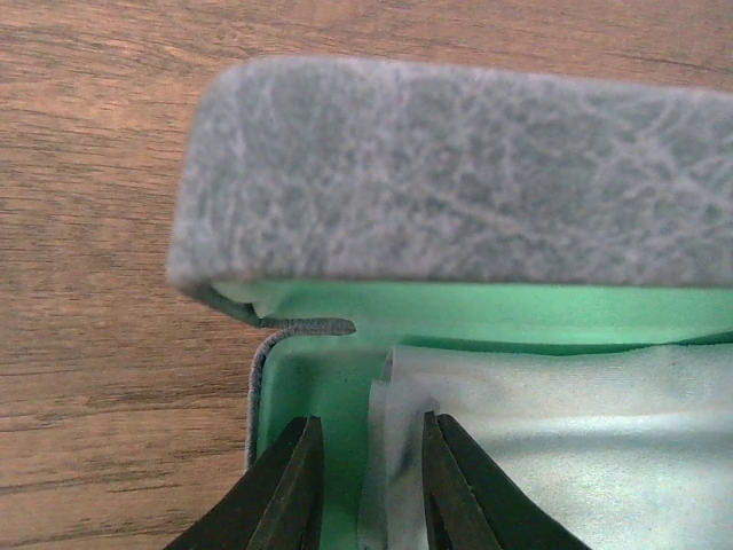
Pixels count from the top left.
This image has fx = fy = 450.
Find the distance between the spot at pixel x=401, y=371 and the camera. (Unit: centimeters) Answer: Approximately 10 cm
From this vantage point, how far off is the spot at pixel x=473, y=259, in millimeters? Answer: Approximately 29 mm
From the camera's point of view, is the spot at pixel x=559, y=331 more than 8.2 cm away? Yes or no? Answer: Yes
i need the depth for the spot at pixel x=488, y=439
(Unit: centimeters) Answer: Approximately 10 cm
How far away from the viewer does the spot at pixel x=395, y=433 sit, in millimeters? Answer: Approximately 98 mm
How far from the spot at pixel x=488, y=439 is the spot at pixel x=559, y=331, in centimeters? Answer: Approximately 3 cm
